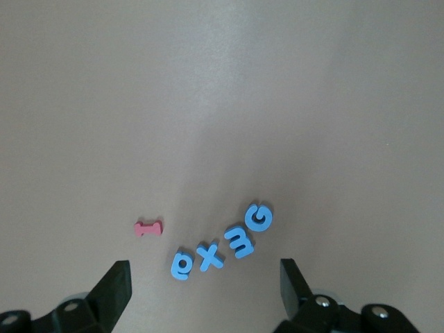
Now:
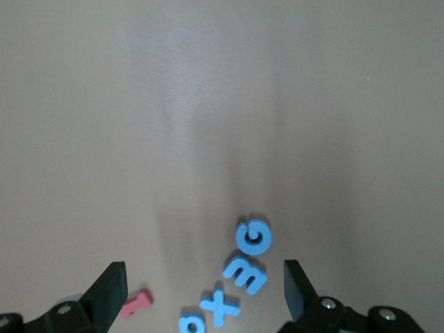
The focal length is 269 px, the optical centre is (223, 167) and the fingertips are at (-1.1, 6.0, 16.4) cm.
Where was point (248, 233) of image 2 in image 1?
[256, 213]
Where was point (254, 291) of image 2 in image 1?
[239, 256]
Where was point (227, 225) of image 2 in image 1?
[243, 201]
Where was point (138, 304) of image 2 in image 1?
[151, 230]
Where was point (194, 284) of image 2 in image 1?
[197, 234]
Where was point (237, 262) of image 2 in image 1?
[238, 230]
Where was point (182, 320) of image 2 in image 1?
[178, 255]
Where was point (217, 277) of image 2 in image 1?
[217, 236]
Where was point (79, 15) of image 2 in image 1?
out of view
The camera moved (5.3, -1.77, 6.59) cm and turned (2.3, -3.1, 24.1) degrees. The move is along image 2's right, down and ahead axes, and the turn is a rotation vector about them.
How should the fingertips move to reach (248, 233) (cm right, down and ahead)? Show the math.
In image 1: (256, 213)
Lens distortion: small
With the camera's turn undone = (256, 213) rotated by (-2.3, 3.1, -24.1) degrees = (289, 204)
Shift in x = 289 - 248 = 41 px
Pixels from centre = 289 - 223 = 66 px
Depth = (focal length × move right - pixels from centre × move ahead) / shift = (269 × 5.3 - 66 × 6.59) / 41 = (1425.7 - 434.94) / 41 = 990.76 / 41 = 24.2 cm
Right of the camera = (x - centre x) × depth / focal length = (248 - 223) × 24.2 / 269 = 2.2 cm
Down from the camera = (y - centre y) × depth / focal length = (233 - 167) × 24.2 / 269 = 5.9 cm
Offset = (right, down, depth) - fingertips = (2.2, 5.9, 24.2) - (-1.1, 6.0, 16.4) = (3.3, -0.1, 7.8) cm
Would closing now pinch that exact spot? no
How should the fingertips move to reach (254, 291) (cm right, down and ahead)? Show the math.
In image 1: (239, 256)
Lens distortion: small
With the camera's turn undone = (239, 256) rotated by (-2.3, 3.1, -24.1) degrees = (292, 251)
Shift in y = 251 - 291 = -40 px
Pixels from centre = 251 - 167 = 84 px
Depth = (focal length × move down - pixels from centre × move ahead) / shift = (269 × (-1.77) - 84 × 6.59) / (-40) = (-476.13 - 553.56) / (-40) = -1029.69 / (-40) = 25.7 cm
Right of the camera = (x - centre x) × depth / focal length = (254 - 223) × 25.7 / 269 = 3.0 cm
Down from the camera = (y - centre y) × depth / focal length = (291 - 167) × 25.7 / 269 = 11.8 cm
Offset = (right, down, depth) - fingertips = (3.0, 11.8, 25.7) - (-1.1, 6.0, 16.4) = (4.1, 5.8, 9.3) cm
Would closing now pinch that exact spot? no
